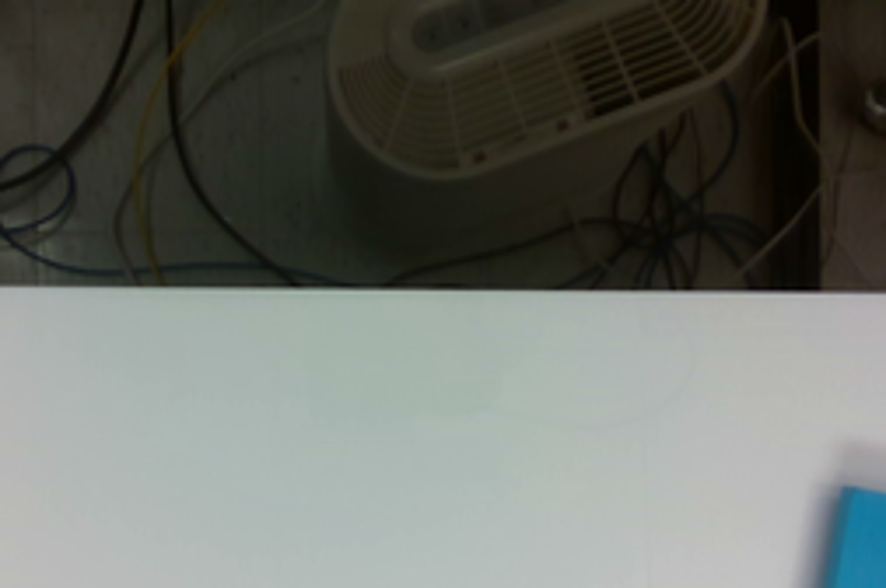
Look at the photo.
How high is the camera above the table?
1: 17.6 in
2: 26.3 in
1
